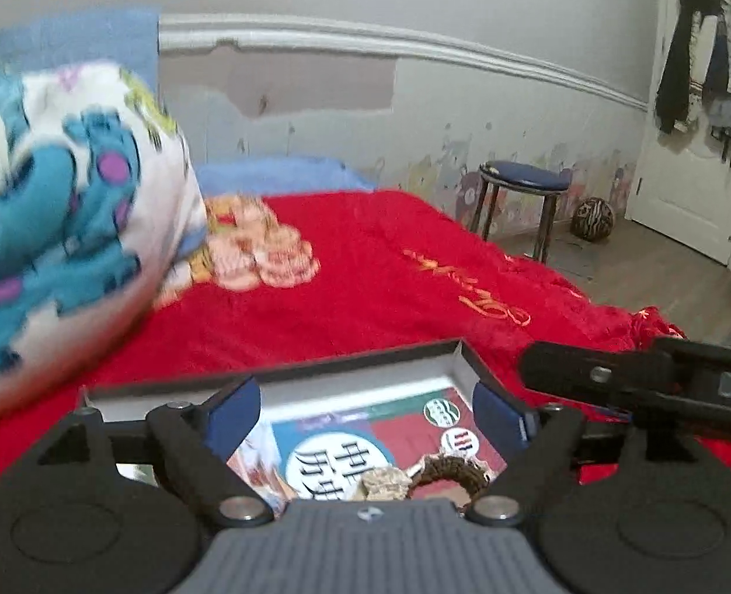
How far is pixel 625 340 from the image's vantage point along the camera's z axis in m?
0.45

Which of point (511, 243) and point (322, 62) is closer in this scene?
point (322, 62)

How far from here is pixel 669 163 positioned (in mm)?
2195

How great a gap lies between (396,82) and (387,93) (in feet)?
0.15

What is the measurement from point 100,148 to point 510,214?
1.76 meters

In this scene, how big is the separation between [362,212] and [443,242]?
0.486ft

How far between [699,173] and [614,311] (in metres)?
2.42

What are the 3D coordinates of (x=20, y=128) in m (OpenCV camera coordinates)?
(-0.388, -0.182, 0.346)

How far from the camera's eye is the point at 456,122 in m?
1.46

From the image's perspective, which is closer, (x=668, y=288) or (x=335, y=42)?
(x=335, y=42)

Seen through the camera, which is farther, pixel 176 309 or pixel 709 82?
pixel 709 82

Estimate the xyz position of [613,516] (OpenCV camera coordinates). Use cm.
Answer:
(3.8, 3.4, 5.3)

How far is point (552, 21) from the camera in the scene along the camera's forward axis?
57.66 inches

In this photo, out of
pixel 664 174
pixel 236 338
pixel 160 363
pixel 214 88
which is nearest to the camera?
pixel 160 363

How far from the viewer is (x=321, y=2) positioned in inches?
39.70

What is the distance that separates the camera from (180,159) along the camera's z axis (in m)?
0.45

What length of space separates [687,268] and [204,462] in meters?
2.62

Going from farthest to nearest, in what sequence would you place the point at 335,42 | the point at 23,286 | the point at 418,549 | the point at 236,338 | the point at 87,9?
the point at 335,42 > the point at 87,9 > the point at 236,338 > the point at 23,286 > the point at 418,549

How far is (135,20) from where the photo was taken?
780 millimetres

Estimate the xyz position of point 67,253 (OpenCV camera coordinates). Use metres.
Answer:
(-0.248, -0.033, 0.300)

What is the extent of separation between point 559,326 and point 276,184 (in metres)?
0.60

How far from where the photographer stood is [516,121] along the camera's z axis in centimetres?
160.9

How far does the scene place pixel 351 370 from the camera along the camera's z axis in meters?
0.35
